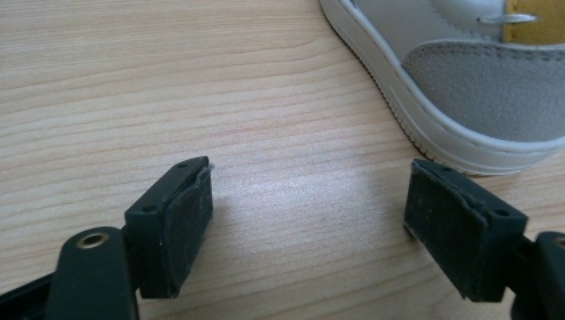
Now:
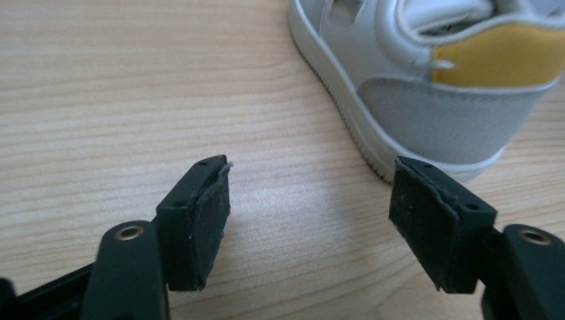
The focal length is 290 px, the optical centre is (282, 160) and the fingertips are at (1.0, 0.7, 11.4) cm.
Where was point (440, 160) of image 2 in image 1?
[506, 138]
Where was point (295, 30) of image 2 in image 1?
[325, 3]
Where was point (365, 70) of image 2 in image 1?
[413, 37]
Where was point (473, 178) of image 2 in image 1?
[547, 157]
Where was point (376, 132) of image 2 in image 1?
[425, 109]
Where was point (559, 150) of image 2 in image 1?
out of view
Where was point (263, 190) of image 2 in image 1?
[299, 177]
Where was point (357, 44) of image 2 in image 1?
[404, 8]
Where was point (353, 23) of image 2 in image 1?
out of view
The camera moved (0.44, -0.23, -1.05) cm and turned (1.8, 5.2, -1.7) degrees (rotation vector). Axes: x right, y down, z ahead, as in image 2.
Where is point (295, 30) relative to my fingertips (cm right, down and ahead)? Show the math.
Same point in image 1: (325, 3)
Lens distortion: small
Corrected for the turn = (325, 3) rotated by (-1.8, -5.2, 1.7) degrees = (302, 17)
Parallax in y = 17 − 30 = -13 px
Pixels from centre = 17 − 160 = -143 px
Depth = (focal length × move down − pixels from centre × move ahead) ÷ parallax = (290 × (-0.23) − (-143) × (-1.05)) ÷ (-13) = (-66.7 − 150.15) ÷ (-13) = -216.85 ÷ (-13) = 16.7 cm
Right of the camera = (x − centre x) × depth ÷ focal length = (295 − 282) × 16.7 ÷ 290 = 0.7 cm
Down from the camera = (y − centre y) × depth ÷ focal length = (30 − 160) × 16.7 ÷ 290 = -7.5 cm
Offset = (right, down, depth) − fingertips = (0.7, -7.5, 16.7) − (1.0, 0.7, 11.4) = (-0.3, -8.2, 5.3) cm
Between the fingers? no
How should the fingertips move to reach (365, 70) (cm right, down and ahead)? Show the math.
Same point in image 1: (413, 37)
Lens distortion: small
Corrected for the turn = (413, 37) rotated by (-1.8, -5.2, 1.7) degrees = (384, 55)
Parallax in x = 384 − 365 = 19 px
Pixels from centre = 384 − 282 = 102 px
Depth = (focal length × move right − pixels from centre × move ahead) ÷ parallax = (290 × 0.44 − 102 × (-1.05)) ÷ 19 = (127.6 − (-107.1)) ÷ 19 = 234.7 ÷ 19 = 12.4 cm
Right of the camera = (x − centre x) × depth ÷ focal length = (365 − 282) × 12.4 ÷ 290 = 3.5 cm
Down from the camera = (y − centre y) × depth ÷ focal length = (70 − 160) × 12.4 ÷ 290 = -3.8 cm
Offset = (right, down, depth) − fingertips = (3.5, -3.8, 12.4) − (1.0, 0.7, 11.4) = (2.5, -4.5, 1.0) cm
Between the fingers? no
